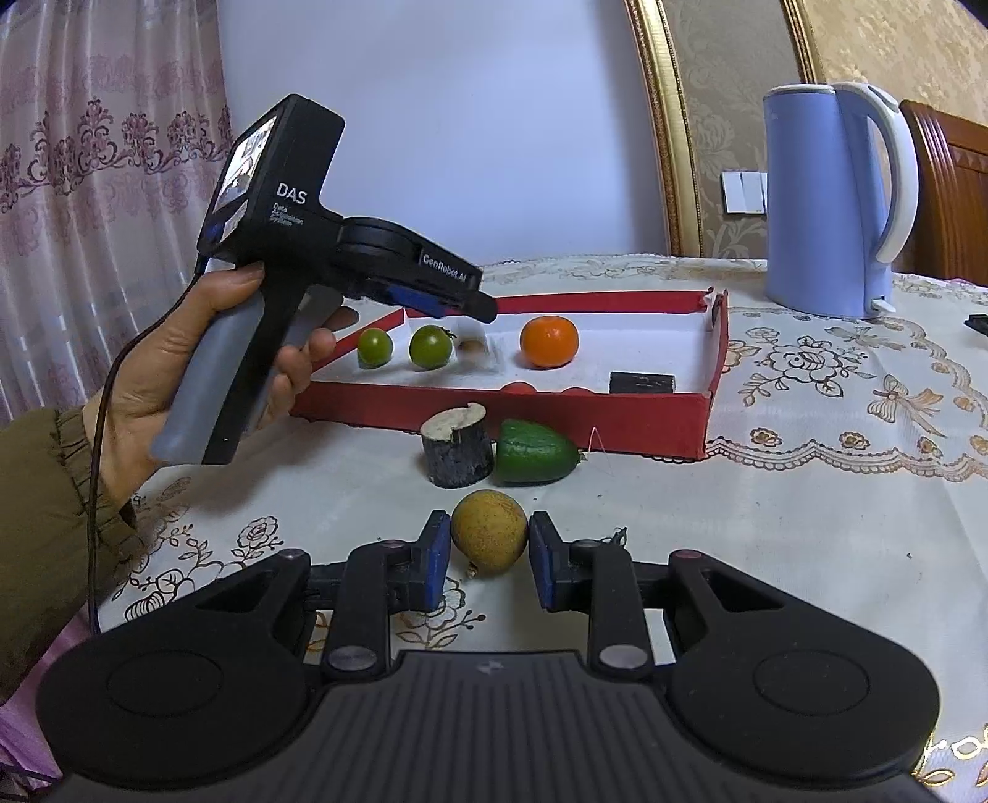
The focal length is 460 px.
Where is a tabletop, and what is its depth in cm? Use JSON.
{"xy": [803, 525], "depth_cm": 15.2}
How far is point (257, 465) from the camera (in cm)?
28.9
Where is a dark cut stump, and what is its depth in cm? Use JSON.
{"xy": [457, 451], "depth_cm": 22.0}
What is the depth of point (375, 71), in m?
0.949
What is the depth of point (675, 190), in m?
0.813
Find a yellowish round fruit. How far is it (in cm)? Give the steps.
Pixel: (489, 532)
Endpoints: (465, 496), (516, 561)
Span in pixels = √((516 - 465)² + (561 - 496)²) = 83 px
Actual span ≈ 2.7 cm
Depth = focal length × actual span / span in pixels = 460 × 2.7 / 83 = 15.0 cm
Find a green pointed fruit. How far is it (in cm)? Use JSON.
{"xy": [535, 454], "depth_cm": 21.0}
